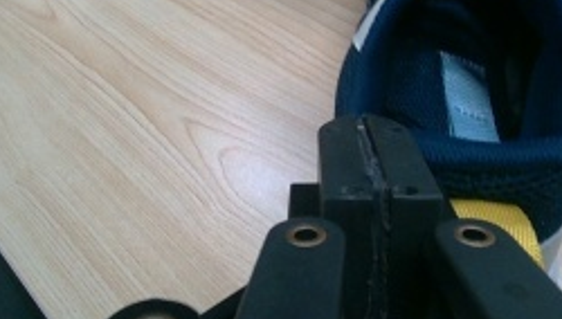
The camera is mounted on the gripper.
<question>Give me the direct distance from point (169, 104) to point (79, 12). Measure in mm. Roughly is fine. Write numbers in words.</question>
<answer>One hundred fourteen millimetres</answer>
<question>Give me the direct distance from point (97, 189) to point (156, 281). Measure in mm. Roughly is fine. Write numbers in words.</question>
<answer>Sixty millimetres</answer>
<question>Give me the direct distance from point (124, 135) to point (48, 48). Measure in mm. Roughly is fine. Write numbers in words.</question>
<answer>Ninety-nine millimetres</answer>
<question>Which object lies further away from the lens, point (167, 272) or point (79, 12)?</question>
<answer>Point (79, 12)</answer>
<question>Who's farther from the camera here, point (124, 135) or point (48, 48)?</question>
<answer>Point (48, 48)</answer>
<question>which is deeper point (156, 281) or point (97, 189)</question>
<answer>Point (97, 189)</answer>
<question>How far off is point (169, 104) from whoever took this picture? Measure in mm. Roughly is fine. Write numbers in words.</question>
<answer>Two hundred sixty-two millimetres</answer>
